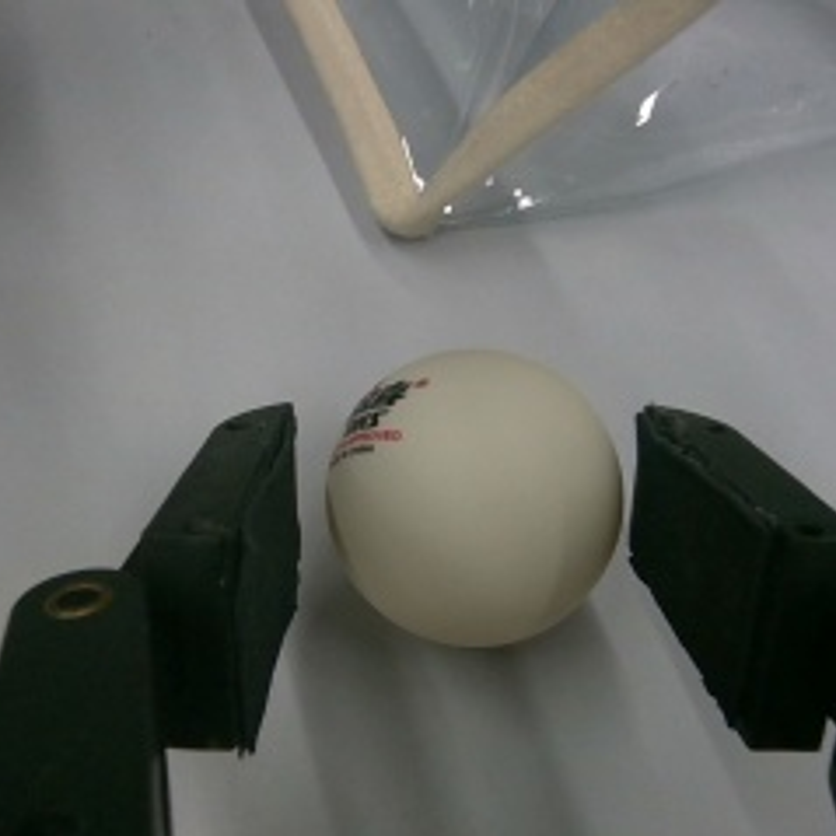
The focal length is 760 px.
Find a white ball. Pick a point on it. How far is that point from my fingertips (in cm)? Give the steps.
Where the fingertips would meet: at (464, 463), depth: about 11.2 cm
White ball: at (473, 473), depth: about 7.8 cm
Forward = object depth - fingertip depth = 7.8 - 11.2 = -3.4 cm
Right of the fingertips: about -0.2 cm
Down from the fingertips: about -0.1 cm
Distance = sqrt(forward^2 + right^2 + down^2) = sqrt((-3.4)^2 + (-0.2)^2 + (-0.1)^2) = 3.4 cm
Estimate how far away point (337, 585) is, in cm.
11.7
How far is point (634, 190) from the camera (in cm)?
15.6
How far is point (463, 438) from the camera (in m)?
0.08
